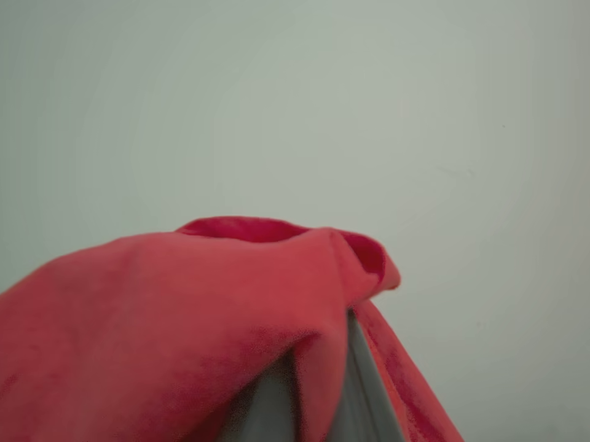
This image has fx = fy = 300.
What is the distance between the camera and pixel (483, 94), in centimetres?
48.1 cm

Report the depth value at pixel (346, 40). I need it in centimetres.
47.5 cm

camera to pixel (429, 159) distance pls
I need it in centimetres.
49.2 cm

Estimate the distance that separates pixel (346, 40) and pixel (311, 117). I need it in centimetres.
12.8 cm

